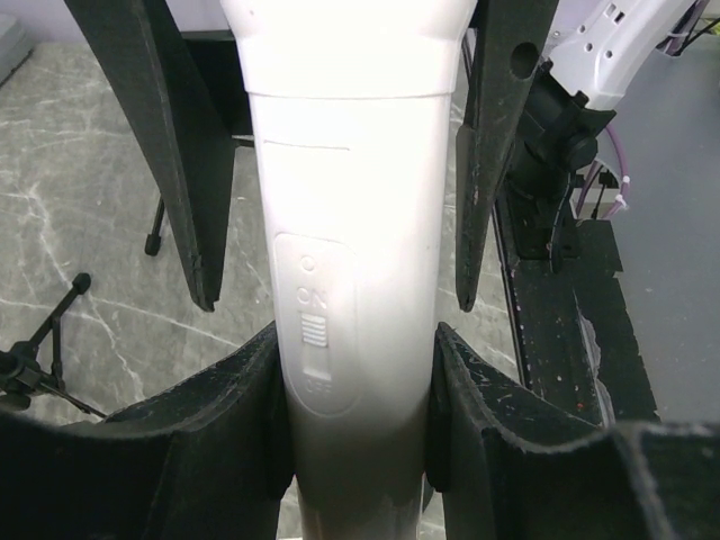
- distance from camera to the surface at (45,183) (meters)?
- About 0.559 m from the camera.
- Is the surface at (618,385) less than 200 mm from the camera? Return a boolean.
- false
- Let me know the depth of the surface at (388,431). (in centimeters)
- It's 10.0 cm away.
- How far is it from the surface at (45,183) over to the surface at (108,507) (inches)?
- 24.1 in
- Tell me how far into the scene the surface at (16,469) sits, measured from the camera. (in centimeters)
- 4.1 cm, roughly.
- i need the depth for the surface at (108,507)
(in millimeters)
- Estimated at 53 mm.
